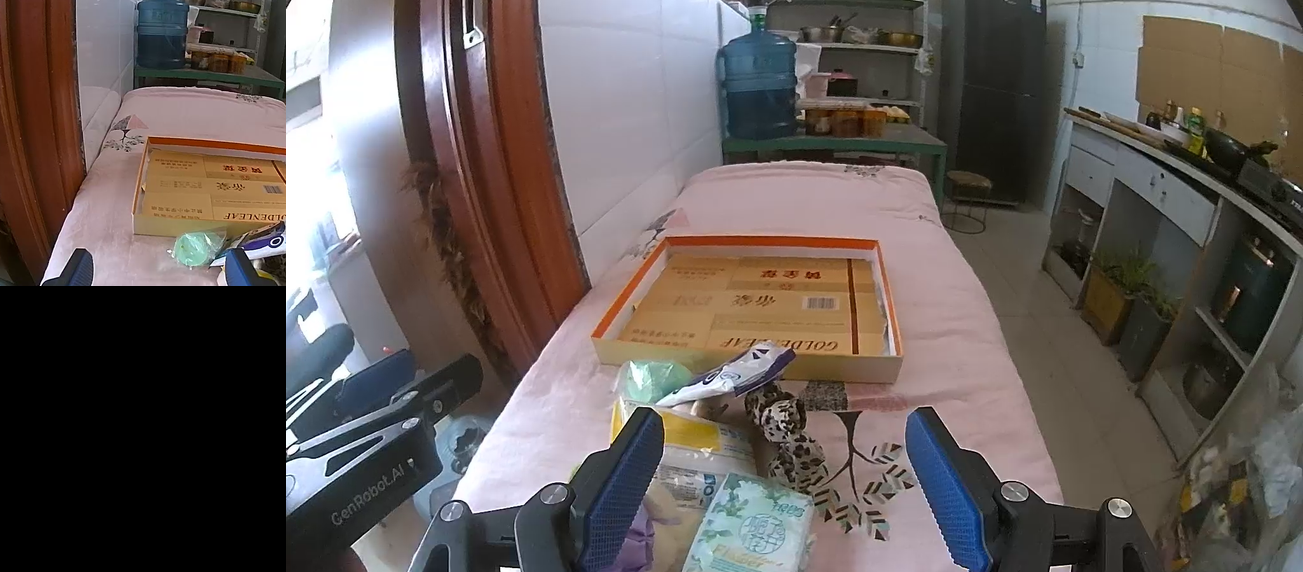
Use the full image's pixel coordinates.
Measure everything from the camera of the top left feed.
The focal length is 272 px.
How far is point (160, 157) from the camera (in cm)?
51.0
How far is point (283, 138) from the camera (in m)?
0.640
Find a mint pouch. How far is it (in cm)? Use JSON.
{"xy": [195, 249], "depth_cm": 28.8}
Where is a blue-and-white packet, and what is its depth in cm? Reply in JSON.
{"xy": [271, 240], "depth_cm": 25.7}
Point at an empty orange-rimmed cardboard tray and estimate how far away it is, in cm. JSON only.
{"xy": [234, 183], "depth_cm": 44.1}
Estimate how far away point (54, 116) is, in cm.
34.4
